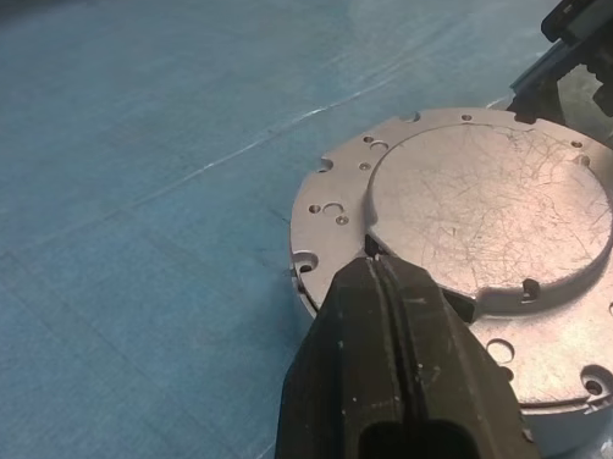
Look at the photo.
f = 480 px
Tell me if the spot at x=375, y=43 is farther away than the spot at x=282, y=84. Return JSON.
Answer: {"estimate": true}
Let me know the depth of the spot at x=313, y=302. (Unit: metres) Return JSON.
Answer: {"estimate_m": 0.109}
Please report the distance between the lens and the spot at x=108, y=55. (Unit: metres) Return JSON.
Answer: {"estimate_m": 0.293}
